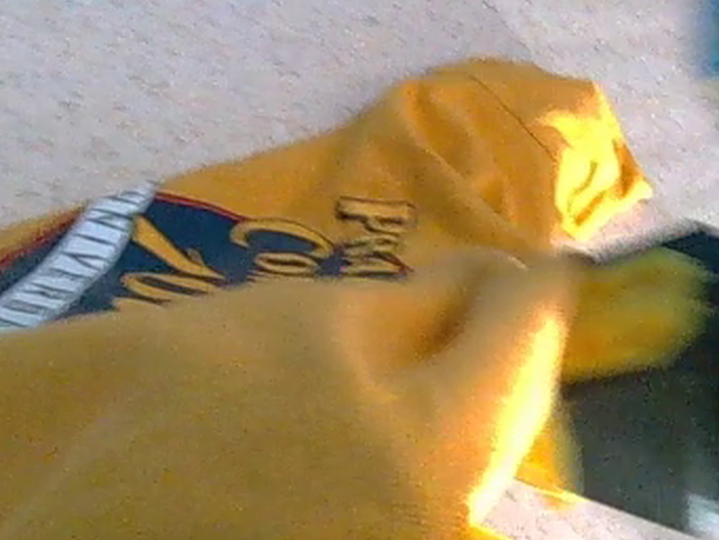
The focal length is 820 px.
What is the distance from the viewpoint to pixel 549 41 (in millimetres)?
529

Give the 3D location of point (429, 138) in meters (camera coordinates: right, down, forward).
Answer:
(0.034, -0.063, 0.391)

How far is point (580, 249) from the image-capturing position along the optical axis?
467 millimetres

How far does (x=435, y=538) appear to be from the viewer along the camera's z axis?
0.083 metres

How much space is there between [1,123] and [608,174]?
0.303 metres

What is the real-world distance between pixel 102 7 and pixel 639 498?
312mm

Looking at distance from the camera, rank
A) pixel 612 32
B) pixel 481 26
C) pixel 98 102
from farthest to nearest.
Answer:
pixel 612 32, pixel 481 26, pixel 98 102

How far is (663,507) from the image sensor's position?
19.3cm

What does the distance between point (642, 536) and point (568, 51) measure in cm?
30.8

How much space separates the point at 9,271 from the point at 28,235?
24mm

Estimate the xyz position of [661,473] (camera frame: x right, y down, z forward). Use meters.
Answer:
(0.070, 0.047, 0.186)

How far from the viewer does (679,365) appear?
0.170 meters

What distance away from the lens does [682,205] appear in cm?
53.3

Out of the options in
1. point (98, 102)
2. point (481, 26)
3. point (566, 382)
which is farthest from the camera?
point (481, 26)

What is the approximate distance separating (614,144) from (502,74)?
79 mm

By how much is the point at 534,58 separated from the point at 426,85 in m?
0.137

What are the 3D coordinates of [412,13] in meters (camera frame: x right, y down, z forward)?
(0.031, -0.149, 0.476)

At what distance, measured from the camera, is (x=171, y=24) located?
39.2cm

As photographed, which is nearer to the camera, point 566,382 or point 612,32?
point 566,382

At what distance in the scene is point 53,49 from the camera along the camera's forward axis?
0.357 metres

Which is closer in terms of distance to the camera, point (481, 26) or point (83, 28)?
point (83, 28)

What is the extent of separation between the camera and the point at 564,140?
420 mm

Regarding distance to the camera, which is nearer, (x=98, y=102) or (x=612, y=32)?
(x=98, y=102)
